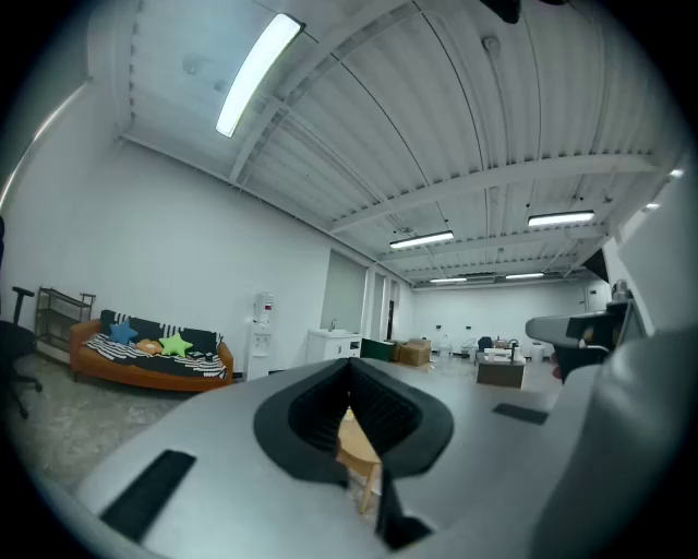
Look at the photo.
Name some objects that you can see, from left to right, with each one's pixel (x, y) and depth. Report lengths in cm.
1. cardboard box: [417, 353]; 383.1 cm
2. fluorescent ceiling light: [447, 235]; 237.7 cm

